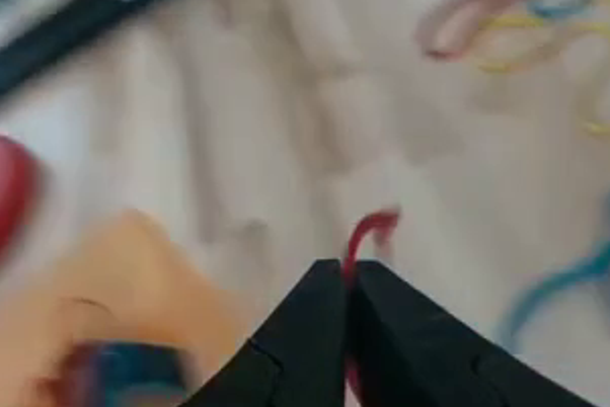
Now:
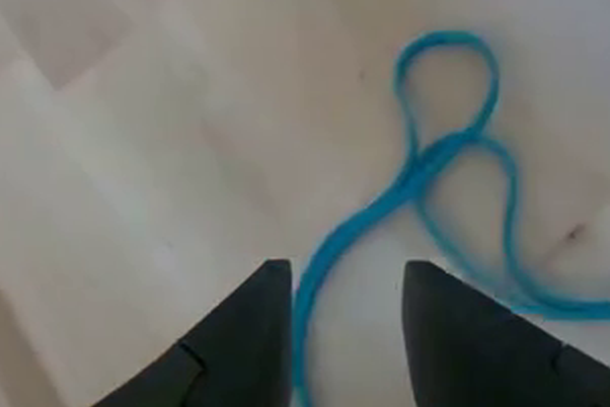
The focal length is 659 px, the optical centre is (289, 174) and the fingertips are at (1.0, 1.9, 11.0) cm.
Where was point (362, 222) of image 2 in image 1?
[563, 278]
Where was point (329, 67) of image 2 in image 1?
[570, 190]
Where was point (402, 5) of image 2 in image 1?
out of view
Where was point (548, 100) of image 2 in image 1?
out of view
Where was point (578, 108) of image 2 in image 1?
out of view
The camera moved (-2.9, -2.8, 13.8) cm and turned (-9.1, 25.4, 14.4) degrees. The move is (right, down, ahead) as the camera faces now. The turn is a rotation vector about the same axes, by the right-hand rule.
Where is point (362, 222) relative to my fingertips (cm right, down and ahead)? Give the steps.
Same point in image 1: (563, 278)
Lens distortion: small
Corrected for the turn = (563, 278) rotated by (9.1, -25.4, -14.4) degrees = (261, 138)
Parallax in x = 261 - 362 = -101 px
Pixels from centre = 261 - 289 = -28 px
Depth = (focal length · move right - pixels from centre · move ahead) / parallax = (659 · (-2.9) - (-28) · 13.8) / (-101) = (-1911.1 - (-386.4)) / (-101) = -1524.7 / (-101) = 15.1 cm
Right of the camera = (x - centre x) · depth / focal length = (362 - 289) · 15.1 / 659 = 1.7 cm
Down from the camera = (y - centre y) · depth / focal length = (222 - 174) · 15.1 / 659 = 1.1 cm
From the fingertips = (right, down, depth) - fingertips = (1.7, 1.1, 15.1) - (1.0, 1.9, 11.0) = (0.7, -0.8, 4.1) cm
Between the fingers? no
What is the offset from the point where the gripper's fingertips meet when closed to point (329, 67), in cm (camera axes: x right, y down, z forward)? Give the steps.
Same point in image 1: (570, 190)
Lens distortion: small
Corrected for the turn = (570, 190) rotated by (9.1, -25.4, -14.4) degrees = (249, 56)
Parallax in x = 249 - 329 = -80 px
Pixels from centre = 249 - 289 = -40 px
Depth = (focal length · move right - pixels from centre · move ahead) / parallax = (659 · (-2.9) - (-40) · 13.8) / (-80) = (-1911.1 - (-552)) / (-80) = -1359.1 / (-80) = 17.0 cm
Right of the camera = (x - centre x) · depth / focal length = (329 - 289) · 17.0 / 659 = 1.0 cm
Down from the camera = (y - centre y) · depth / focal length = (67 - 174) · 17.0 / 659 = -2.8 cm
From the fingertips = (right, down, depth) - fingertips = (1.0, -2.8, 17.0) - (1.0, 1.9, 11.0) = (0.0, -4.7, 6.0) cm
Between the fingers? no
